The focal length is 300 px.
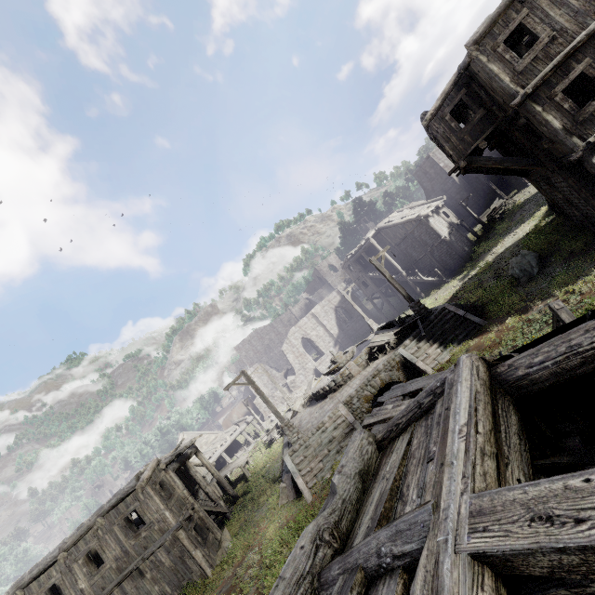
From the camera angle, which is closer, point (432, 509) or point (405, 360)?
point (432, 509)

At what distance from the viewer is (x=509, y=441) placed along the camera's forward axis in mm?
2914

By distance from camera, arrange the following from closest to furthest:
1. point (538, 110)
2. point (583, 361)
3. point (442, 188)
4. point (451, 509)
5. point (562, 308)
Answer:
1. point (451, 509)
2. point (583, 361)
3. point (562, 308)
4. point (538, 110)
5. point (442, 188)

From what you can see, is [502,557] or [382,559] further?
[382,559]

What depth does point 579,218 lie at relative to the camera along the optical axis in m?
15.2

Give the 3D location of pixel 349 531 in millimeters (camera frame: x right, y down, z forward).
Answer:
(629, 2852, 3629)

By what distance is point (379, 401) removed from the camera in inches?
303

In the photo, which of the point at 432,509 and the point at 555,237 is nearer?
the point at 432,509

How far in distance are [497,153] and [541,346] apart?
135ft

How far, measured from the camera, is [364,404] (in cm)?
1541

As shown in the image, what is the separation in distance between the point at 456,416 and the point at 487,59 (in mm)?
14064

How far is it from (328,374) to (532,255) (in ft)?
45.3

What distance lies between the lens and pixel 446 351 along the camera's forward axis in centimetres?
1477

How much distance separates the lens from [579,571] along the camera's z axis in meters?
1.46

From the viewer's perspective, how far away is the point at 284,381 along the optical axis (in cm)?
5069

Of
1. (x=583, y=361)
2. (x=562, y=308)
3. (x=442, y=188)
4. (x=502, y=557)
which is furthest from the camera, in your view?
(x=442, y=188)

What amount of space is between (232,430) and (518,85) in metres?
36.7

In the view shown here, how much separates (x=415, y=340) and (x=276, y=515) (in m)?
11.0

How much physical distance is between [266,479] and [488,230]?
1262 inches

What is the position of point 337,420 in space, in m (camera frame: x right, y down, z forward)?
(2.01, 6.27, 15.14)

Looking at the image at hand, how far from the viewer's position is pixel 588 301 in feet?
32.4

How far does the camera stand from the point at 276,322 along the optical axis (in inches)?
2461

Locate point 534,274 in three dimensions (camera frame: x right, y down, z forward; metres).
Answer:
(12.12, -1.17, 15.23)
